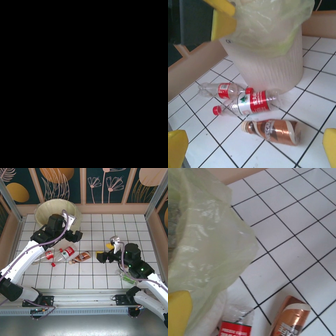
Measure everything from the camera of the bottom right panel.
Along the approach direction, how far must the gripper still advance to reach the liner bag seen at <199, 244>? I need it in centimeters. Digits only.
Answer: 3.4
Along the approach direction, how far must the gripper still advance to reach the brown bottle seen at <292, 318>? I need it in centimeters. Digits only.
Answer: 13.8
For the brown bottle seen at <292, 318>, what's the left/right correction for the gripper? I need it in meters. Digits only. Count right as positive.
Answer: 0.050
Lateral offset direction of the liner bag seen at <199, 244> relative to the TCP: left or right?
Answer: left
